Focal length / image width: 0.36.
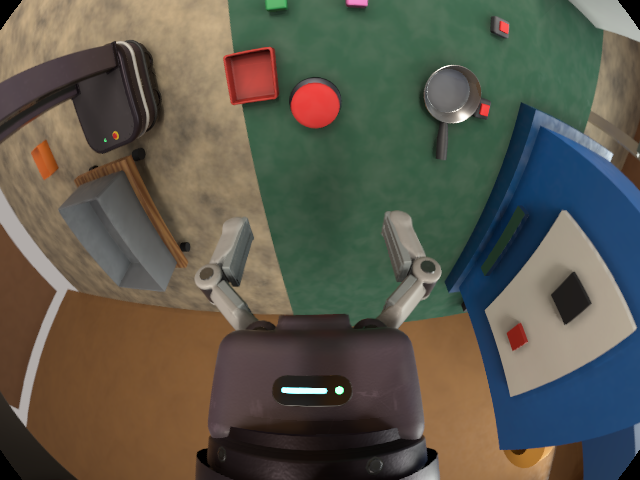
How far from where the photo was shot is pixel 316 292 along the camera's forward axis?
771 millimetres

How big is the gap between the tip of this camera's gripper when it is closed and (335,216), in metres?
0.418

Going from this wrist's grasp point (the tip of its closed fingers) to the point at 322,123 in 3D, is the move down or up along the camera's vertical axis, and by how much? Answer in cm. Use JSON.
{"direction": "up", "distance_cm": 17.6}

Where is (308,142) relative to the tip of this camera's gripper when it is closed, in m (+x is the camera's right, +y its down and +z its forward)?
(-0.020, -0.173, 0.283)

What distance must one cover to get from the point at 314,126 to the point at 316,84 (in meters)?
0.070

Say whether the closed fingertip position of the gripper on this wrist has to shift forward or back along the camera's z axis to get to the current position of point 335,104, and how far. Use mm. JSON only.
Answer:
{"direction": "forward", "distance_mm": 191}

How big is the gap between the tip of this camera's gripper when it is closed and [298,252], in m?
0.508

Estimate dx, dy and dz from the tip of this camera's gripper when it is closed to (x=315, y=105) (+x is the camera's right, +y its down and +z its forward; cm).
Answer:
(-0.5, -19.7, 19.2)

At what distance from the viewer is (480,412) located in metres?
1.528

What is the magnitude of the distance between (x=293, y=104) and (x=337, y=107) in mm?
68

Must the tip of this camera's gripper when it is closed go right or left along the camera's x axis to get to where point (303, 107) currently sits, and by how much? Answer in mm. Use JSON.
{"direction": "left", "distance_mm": 23}

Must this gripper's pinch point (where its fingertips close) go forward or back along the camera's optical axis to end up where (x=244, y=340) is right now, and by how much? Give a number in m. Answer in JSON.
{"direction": "back", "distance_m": 0.063}

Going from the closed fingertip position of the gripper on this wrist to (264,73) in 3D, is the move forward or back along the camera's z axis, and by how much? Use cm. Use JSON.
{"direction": "forward", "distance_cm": 18.4}

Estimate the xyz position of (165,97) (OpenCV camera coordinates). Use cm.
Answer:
(-84.8, -78.2, 89.4)

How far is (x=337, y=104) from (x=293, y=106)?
0.068m

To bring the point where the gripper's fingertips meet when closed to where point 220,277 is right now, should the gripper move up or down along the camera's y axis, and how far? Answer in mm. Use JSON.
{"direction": "down", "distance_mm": 24}

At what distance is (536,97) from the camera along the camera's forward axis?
27.4cm

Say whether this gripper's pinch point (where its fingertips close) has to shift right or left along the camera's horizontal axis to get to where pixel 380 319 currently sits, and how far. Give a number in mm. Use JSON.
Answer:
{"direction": "right", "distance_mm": 23}

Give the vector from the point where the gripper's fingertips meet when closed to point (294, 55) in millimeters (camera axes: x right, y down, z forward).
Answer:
(-39, -288, 166)

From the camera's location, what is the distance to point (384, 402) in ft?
0.142
